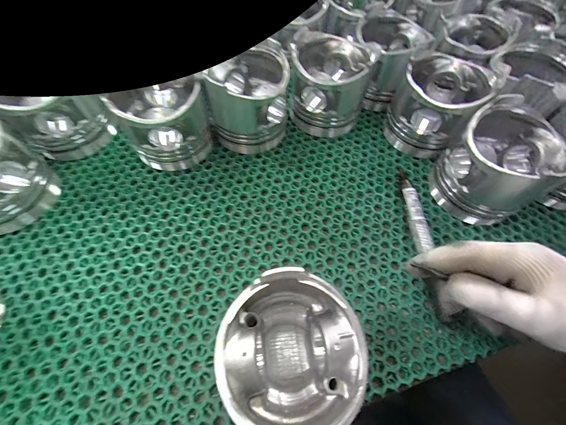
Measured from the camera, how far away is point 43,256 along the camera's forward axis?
259 mm

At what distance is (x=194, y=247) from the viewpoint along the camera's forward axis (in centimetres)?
26.8

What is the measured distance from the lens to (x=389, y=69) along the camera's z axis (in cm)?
32.7

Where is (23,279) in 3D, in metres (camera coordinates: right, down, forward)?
(-0.236, 0.061, 0.249)

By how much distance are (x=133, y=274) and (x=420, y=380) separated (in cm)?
26.4

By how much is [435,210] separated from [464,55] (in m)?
0.189

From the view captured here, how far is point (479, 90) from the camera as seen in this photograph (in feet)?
0.965

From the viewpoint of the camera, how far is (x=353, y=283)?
0.845 feet

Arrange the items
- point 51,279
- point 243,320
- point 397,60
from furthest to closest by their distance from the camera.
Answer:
point 397,60 → point 51,279 → point 243,320

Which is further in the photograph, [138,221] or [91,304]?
[138,221]

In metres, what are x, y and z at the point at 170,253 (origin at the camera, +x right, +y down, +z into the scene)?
(-0.109, 0.040, 0.264)

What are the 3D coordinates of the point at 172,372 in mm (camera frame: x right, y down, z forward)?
(-89, 128, 219)

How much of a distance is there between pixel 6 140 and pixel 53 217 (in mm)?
80

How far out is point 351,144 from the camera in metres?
0.337

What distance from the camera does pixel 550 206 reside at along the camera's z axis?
0.973 ft

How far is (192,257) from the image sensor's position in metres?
0.263

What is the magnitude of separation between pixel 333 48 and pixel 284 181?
0.169 metres

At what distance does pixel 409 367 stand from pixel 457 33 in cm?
39.6

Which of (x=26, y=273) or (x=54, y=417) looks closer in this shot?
(x=54, y=417)

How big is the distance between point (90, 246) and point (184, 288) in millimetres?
106

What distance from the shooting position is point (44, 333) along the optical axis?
0.749 ft

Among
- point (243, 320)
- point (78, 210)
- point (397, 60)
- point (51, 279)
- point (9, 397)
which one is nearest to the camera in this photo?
point (243, 320)
